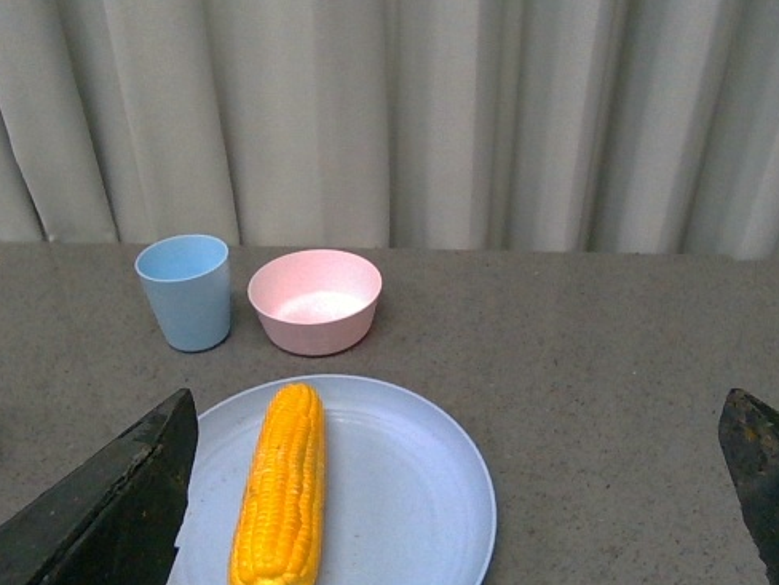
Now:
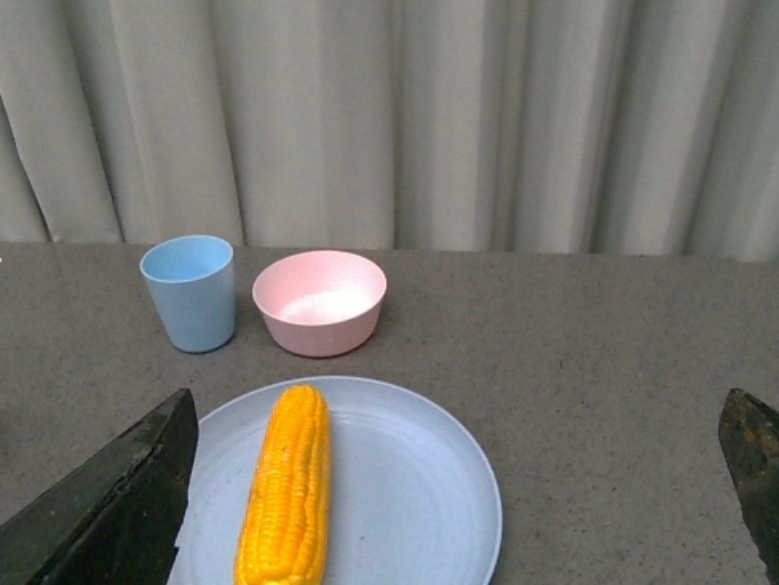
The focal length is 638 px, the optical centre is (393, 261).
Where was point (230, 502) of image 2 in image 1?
[225, 501]
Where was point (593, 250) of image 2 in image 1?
[588, 248]
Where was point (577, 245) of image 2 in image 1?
[572, 243]
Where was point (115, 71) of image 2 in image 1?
[110, 71]
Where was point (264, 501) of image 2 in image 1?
[258, 499]
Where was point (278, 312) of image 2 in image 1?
[274, 311]
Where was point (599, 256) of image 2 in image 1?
[594, 254]
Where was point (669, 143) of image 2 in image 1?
[664, 141]
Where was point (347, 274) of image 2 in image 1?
[342, 272]
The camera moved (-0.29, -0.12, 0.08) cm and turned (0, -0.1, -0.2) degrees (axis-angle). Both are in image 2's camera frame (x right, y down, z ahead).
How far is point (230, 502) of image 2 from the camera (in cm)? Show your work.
Same point in image 1: (225, 501)
Lens distortion: small
With the camera's turn undone = (225, 501) rotated by (0, 0.1, 0.2) degrees = (225, 500)
Shift in x = 225 - 230 = -5 px, too small to triangulate
Depth: about 40.7 cm
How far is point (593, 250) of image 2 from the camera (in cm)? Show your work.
Same point in image 1: (588, 248)
Lens distortion: small
With the camera's turn undone = (588, 248) rotated by (0, 0.1, 0.2) degrees = (589, 249)
Shift in x = 589 - 593 = -4 px, too small to triangulate
Depth: about 73.3 cm
